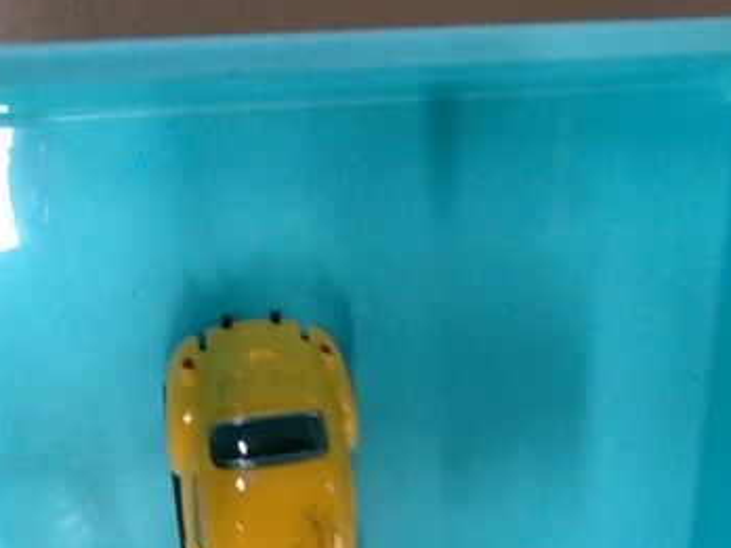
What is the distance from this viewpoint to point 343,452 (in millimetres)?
172

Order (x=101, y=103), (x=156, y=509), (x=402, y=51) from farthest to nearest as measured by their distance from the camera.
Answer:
(x=156, y=509) > (x=101, y=103) > (x=402, y=51)

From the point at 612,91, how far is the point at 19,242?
0.476 feet

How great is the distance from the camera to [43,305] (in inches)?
7.21

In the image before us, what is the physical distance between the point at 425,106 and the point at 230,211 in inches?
2.04

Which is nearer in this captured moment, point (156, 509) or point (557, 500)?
point (156, 509)

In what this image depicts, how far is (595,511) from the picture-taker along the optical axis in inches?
9.33

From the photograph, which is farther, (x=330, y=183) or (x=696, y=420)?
(x=696, y=420)

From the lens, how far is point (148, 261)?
187 mm

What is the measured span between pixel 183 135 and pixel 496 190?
7.6 cm

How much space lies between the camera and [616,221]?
8.46 inches

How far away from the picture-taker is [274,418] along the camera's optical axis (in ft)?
0.542

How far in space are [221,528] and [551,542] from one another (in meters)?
0.112

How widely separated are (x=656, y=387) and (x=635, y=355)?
13 millimetres

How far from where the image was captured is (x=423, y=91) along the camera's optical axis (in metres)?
0.193

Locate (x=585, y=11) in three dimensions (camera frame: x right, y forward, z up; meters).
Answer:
(0.051, 0.202, 0.061)

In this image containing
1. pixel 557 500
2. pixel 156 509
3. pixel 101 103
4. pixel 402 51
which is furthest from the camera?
pixel 557 500

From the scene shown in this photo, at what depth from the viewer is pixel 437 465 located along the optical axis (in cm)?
22.0

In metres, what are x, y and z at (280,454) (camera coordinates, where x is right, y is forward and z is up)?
(-0.018, 0.166, -0.037)

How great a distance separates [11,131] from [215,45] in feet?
0.206

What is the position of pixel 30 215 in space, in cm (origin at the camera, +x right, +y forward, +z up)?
(-7.5, 17.8, 1.3)

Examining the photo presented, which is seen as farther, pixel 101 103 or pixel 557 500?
pixel 557 500

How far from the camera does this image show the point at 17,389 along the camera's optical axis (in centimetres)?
18.7
